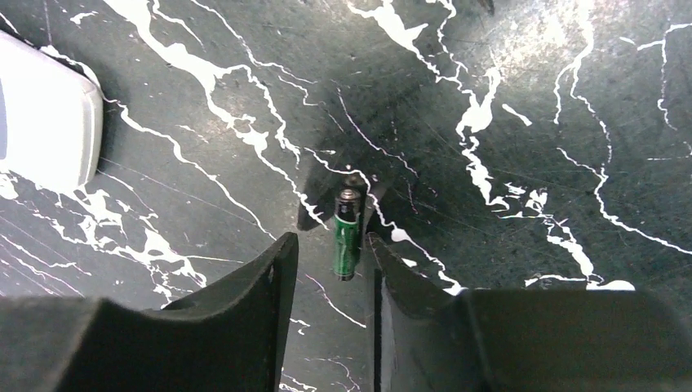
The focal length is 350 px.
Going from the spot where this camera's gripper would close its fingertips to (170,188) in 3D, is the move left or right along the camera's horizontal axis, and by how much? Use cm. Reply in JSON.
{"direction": "left", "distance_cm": 7.1}

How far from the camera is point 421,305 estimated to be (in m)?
0.073

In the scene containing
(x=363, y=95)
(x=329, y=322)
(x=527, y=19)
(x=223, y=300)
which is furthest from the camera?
(x=329, y=322)

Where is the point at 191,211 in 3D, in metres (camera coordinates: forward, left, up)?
(0.163, 0.072, -0.005)

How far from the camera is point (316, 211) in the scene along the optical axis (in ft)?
0.491

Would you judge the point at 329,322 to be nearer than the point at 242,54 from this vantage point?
No

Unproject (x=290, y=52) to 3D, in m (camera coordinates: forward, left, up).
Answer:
(0.117, 0.019, 0.049)

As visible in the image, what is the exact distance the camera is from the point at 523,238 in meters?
0.138

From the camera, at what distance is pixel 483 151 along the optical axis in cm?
12.3

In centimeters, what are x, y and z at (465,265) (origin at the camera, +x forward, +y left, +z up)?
(15.0, -5.1, -2.8)

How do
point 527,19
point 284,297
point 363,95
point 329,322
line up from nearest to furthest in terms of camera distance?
point 527,19, point 363,95, point 284,297, point 329,322

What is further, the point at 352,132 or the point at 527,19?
the point at 352,132

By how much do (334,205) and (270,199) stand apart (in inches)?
1.11

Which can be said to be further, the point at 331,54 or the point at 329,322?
the point at 329,322

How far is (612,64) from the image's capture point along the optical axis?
102 millimetres

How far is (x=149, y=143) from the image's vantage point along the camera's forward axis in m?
0.147

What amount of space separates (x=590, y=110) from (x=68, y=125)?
18.2 centimetres

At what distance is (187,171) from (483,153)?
11.9 centimetres

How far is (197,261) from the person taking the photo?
0.590ft

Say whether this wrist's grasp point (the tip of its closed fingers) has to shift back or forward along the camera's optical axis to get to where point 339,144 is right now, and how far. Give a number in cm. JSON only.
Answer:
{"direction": "back", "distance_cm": 1.8}

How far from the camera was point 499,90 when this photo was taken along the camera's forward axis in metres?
0.112

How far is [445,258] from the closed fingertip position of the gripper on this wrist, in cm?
5.1

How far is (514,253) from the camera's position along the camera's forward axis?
0.467ft

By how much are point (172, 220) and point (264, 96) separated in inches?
3.22

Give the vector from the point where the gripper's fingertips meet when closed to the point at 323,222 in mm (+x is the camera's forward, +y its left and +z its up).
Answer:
(3, 2, 8)

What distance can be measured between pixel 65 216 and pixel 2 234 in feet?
0.178

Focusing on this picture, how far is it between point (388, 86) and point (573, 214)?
82 millimetres
